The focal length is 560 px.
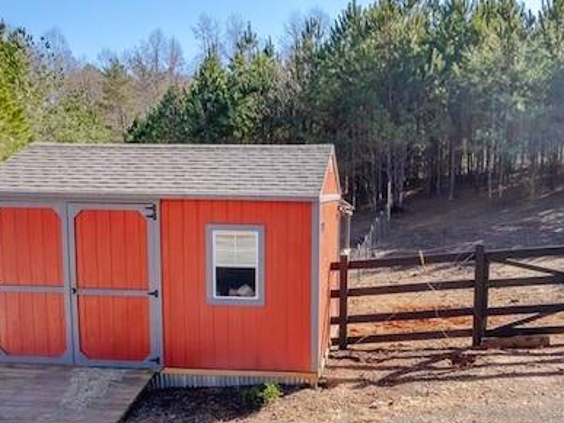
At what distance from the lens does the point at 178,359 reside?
7.28 m

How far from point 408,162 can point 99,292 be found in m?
24.2

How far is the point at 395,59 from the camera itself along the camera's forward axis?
952 inches

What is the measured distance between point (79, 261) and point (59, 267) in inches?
11.3

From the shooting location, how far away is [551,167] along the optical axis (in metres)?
25.7

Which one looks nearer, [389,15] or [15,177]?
[15,177]

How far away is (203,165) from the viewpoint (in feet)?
25.6

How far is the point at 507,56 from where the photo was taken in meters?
22.4

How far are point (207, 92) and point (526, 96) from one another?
14.2m

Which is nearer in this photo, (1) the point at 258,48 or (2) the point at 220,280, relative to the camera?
(2) the point at 220,280

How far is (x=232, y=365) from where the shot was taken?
7133 mm

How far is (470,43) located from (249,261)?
2147 cm

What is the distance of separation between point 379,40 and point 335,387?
20315 millimetres

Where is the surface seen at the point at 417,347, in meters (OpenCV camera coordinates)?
(1.97, 1.98, 7.87)

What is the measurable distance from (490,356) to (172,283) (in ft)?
14.0

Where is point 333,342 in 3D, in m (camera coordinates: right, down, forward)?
(0.76, 1.91, 8.10)

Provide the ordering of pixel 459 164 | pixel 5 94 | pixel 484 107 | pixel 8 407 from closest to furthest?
1. pixel 8 407
2. pixel 5 94
3. pixel 484 107
4. pixel 459 164

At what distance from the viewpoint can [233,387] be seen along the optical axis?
23.4 feet

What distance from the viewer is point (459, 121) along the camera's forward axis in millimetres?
26439

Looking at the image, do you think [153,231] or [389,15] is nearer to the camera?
[153,231]

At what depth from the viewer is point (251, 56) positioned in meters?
32.4

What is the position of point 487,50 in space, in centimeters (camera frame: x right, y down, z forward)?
(855, -671, 2239)

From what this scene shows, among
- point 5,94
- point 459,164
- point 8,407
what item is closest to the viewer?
point 8,407
